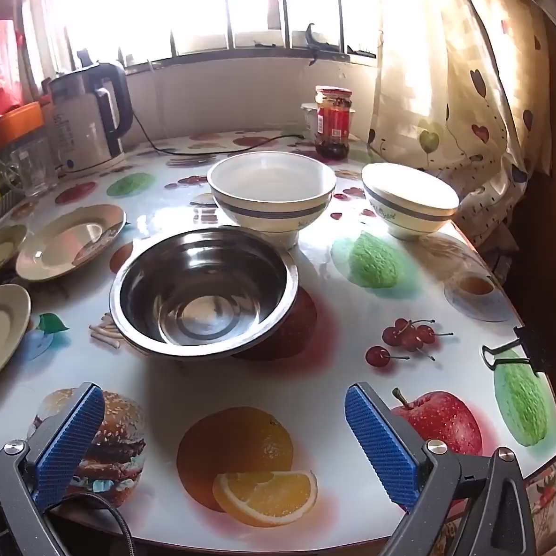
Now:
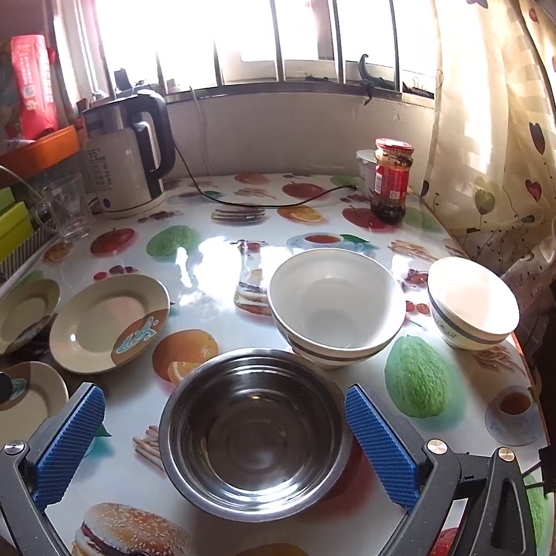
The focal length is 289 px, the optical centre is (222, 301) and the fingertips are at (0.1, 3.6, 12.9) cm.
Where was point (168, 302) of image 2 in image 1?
[125, 218]
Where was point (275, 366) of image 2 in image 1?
[222, 238]
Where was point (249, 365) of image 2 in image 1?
[197, 239]
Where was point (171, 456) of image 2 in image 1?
[121, 314]
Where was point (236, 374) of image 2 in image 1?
[185, 248]
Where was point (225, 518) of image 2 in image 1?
[177, 355]
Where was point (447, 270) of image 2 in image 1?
[383, 170]
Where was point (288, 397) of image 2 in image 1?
[236, 266]
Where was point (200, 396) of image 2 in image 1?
[151, 267]
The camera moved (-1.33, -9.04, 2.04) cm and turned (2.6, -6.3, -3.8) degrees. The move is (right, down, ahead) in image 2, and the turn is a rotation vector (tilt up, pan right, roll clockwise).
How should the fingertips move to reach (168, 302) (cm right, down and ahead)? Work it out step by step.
In image 1: (125, 218)
Lens distortion: too large to triangulate
Depth by eye: about 30.4 cm
Right of the camera = (x - centre x) * depth / focal length = (168 - 222) * 30.4 / 289 = -5.7 cm
Down from the camera = (y - centre y) * depth / focal length = (302 - 301) * 30.4 / 289 = 0.1 cm
From the fingertips = (right, down, depth) - fingertips = (-5.7, 0.1, 30.4) - (0.1, 3.6, 12.9) = (-5.8, -3.5, 17.5) cm
Between the fingers? no
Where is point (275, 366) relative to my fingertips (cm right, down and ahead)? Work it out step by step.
In image 1: (222, 238)
Lens distortion: small
Corrected for the turn = (222, 238) rotated by (-2.6, 6.3, 3.8) degrees = (257, 252)
Shift in y = 252 - 366 = -114 px
Pixels from centre = 252 - 301 = -49 px
Depth = (focal length * move down - pixels from centre * move ahead) / shift = (289 * (-9.04) - (-49) * 2.04) / (-114) = (-2612.56 - (-99.96)) / (-114) = -2512.6 / (-114) = 22.0 cm
Right of the camera: about 4.1 cm
Down from the camera: about 5.1 cm
From the fingertips = (right, down, depth) - fingertips = (4.1, 5.1, 22.0) - (0.1, 3.6, 12.9) = (4.0, 1.5, 9.1) cm
Between the fingers? no
